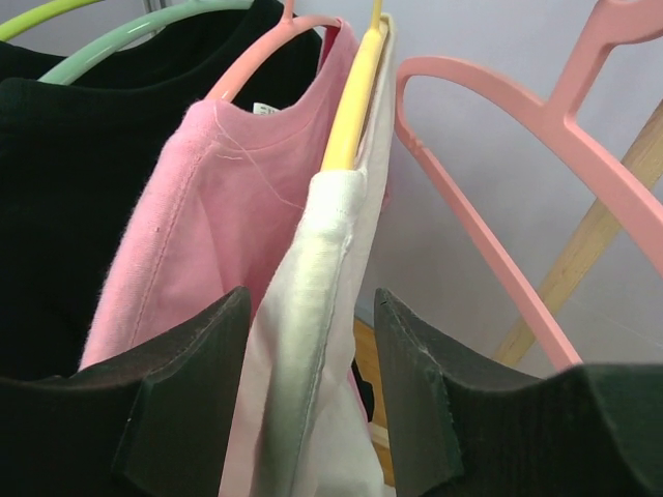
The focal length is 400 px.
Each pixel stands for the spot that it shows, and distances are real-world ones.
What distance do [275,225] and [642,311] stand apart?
1.337ft

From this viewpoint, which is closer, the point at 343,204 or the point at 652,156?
the point at 343,204

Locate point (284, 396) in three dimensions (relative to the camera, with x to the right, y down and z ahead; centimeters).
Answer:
(-1.4, 4.6, 12.3)

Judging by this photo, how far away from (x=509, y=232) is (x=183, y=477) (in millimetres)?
457

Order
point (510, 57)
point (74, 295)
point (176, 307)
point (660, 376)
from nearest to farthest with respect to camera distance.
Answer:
point (660, 376) → point (176, 307) → point (74, 295) → point (510, 57)

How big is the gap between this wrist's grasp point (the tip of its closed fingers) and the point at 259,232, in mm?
85

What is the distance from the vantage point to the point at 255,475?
0.129 meters

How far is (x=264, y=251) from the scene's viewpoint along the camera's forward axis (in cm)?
23.4

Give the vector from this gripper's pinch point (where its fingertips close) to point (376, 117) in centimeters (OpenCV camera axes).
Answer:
(2.9, -7.9, 3.7)

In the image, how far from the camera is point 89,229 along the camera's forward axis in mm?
217

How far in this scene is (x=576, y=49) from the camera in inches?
7.29

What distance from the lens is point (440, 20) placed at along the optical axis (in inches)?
15.72

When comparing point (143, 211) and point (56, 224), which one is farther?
point (56, 224)

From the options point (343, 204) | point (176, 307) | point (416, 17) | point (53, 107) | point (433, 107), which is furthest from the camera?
point (433, 107)

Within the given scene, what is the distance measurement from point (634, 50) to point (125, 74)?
381 mm

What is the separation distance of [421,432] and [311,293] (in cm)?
6.3

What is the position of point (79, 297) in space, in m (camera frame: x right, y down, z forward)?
(-0.137, 0.029, 0.220)

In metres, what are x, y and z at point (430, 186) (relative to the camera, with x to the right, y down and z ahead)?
(0.129, -0.075, 0.509)

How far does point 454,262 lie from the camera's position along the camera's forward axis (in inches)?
21.49

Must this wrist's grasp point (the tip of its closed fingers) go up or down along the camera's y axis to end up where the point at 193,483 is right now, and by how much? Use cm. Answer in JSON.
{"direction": "down", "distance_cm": 3.2}

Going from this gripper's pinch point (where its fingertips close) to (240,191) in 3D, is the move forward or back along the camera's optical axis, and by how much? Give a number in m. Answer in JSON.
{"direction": "forward", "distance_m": 0.050}

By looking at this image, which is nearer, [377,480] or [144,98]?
[144,98]

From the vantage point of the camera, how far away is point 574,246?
0.245 meters

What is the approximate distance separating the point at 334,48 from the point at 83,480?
27.1 centimetres

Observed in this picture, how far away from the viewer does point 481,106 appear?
415 millimetres

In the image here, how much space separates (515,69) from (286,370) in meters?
0.379

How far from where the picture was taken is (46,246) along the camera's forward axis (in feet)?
0.662
